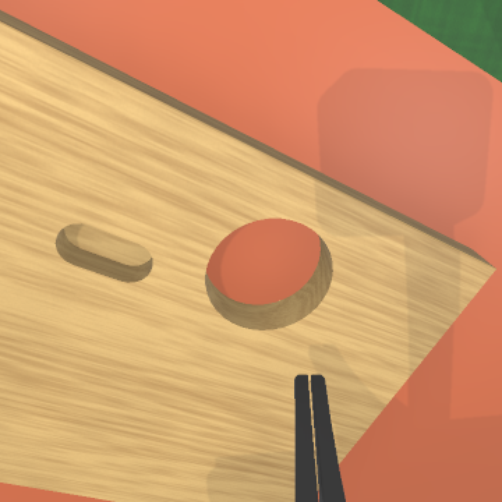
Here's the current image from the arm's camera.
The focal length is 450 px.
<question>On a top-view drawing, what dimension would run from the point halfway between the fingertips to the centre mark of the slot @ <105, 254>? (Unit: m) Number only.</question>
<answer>0.070</answer>
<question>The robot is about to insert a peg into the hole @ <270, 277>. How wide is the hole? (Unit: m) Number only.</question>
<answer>0.045</answer>
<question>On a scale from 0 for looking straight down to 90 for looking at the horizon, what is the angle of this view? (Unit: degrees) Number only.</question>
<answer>28</answer>
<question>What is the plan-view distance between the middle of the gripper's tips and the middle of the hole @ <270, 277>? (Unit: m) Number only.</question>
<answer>0.023</answer>
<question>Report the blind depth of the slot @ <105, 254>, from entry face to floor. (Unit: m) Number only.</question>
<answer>0.011</answer>
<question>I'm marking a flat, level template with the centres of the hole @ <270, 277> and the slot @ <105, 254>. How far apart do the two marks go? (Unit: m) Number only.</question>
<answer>0.054</answer>
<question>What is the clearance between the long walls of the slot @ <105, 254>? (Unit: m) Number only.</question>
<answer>0.015</answer>
